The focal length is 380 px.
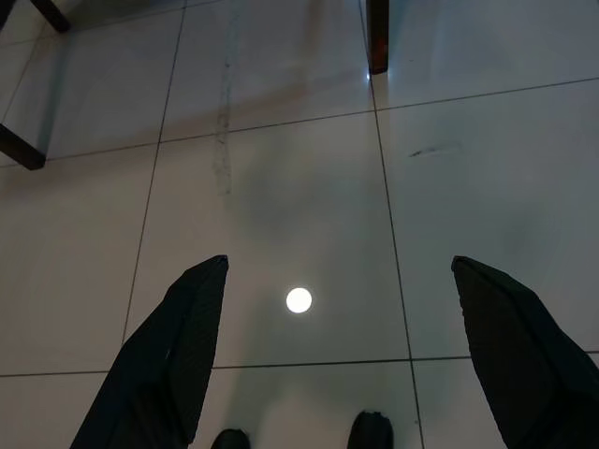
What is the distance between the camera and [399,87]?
2.977 feet

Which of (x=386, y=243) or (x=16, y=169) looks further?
(x=16, y=169)

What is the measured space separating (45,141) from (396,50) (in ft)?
3.276

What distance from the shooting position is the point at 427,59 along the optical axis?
92.5 centimetres

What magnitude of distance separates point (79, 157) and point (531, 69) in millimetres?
1149

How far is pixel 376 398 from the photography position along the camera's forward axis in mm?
646

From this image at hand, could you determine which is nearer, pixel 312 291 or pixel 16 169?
pixel 312 291

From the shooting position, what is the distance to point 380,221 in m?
0.780

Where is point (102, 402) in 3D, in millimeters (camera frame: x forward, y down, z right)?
(64, 29, -32)

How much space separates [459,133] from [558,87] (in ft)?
0.799

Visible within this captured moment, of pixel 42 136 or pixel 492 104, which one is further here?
pixel 42 136

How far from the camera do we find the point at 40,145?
108.9cm

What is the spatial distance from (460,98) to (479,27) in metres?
0.227

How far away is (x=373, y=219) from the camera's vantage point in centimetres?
78.5

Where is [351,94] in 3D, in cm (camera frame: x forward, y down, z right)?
(92.7, -31.7, 12.9)

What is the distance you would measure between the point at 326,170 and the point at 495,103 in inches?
15.90

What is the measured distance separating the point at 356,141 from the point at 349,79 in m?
0.188

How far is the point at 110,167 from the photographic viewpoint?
0.994 m

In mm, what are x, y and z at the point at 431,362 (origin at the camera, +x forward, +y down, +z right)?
(649, 233, 227)

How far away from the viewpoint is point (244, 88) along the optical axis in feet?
3.316

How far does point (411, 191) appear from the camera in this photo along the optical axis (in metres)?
0.793
